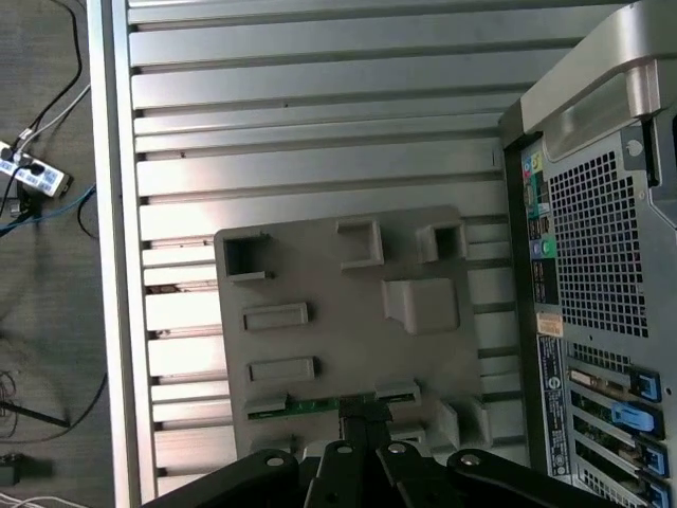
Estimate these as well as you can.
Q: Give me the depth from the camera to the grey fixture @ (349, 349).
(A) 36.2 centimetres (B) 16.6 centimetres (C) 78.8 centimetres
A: (A)
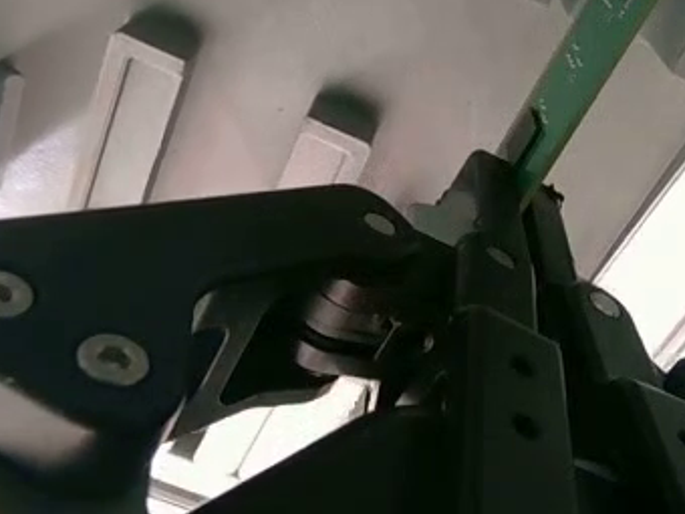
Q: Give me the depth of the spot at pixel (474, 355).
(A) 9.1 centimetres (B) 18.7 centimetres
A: (A)
